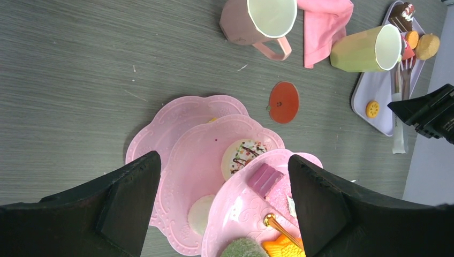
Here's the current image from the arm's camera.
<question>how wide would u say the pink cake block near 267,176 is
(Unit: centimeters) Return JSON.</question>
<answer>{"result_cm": 2.6}</answer>
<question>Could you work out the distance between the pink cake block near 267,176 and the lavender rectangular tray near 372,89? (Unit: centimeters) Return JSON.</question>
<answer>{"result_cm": 54.6}</answer>
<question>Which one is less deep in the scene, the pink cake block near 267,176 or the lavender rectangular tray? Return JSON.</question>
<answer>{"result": "pink cake block"}</answer>
